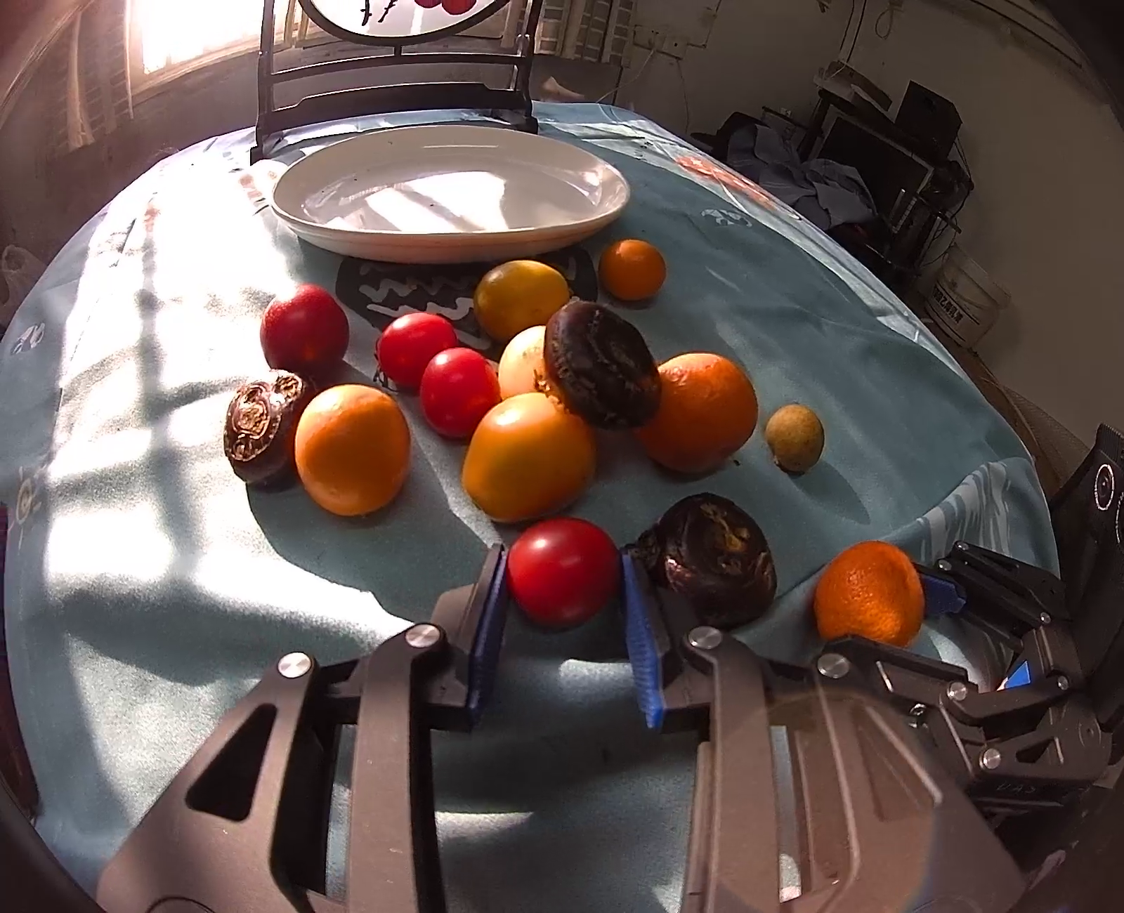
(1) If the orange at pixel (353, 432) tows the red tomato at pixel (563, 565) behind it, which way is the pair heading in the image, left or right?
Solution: left
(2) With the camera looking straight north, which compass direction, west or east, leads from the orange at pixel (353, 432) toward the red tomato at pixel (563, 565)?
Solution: east
